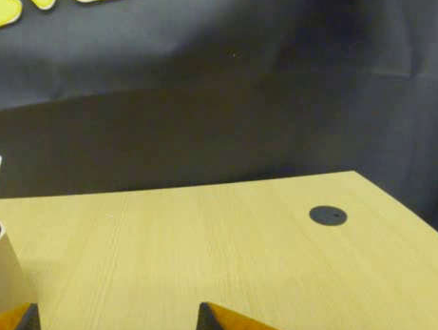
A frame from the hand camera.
> Which is at a greater distance from the camera, the point at x=150, y=12 or the point at x=208, y=197?
point at x=208, y=197
> What is the true 3D distance from the point at x=154, y=237 to the point at x=150, y=12 (cm)? Digits only.
36.3
> depth from camera for the point at x=137, y=82
[cm] Digits only.
43.4
> Please report the distance between the lens and the point at x=154, y=237. [cm] Digits only.
36.8
